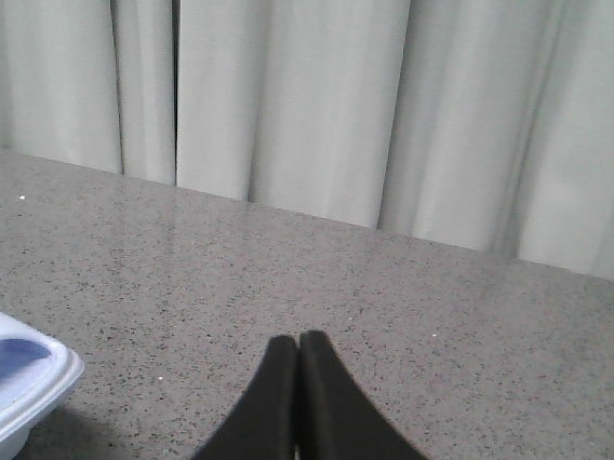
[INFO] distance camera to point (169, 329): 0.42 metres
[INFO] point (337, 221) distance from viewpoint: 0.66 metres
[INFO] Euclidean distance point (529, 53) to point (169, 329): 0.46 metres
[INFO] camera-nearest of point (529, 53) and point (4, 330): Point (4, 330)
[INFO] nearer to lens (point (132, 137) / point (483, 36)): Point (483, 36)
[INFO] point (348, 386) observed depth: 0.09 metres
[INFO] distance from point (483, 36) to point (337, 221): 0.26 metres
